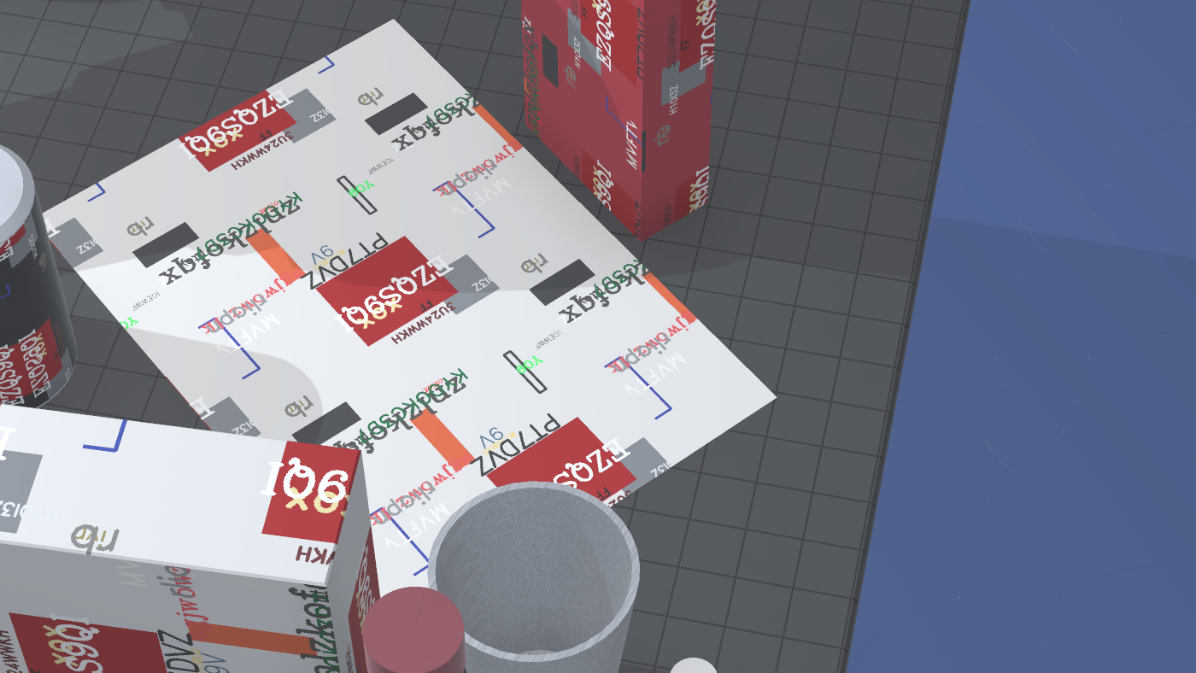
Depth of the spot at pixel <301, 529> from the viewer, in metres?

about 0.85 m

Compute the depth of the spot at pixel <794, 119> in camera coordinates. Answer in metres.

about 1.32 m

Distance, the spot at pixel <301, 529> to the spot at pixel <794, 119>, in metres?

about 0.53 m

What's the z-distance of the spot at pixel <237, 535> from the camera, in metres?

about 0.85 m

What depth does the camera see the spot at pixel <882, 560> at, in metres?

about 2.08 m

